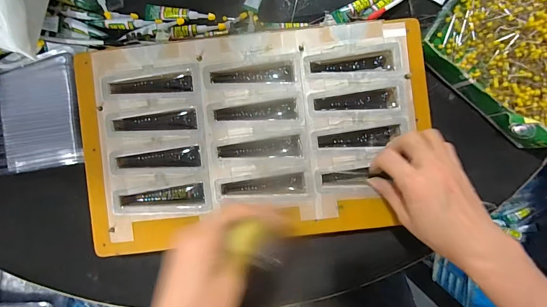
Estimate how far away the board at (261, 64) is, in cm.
35.6
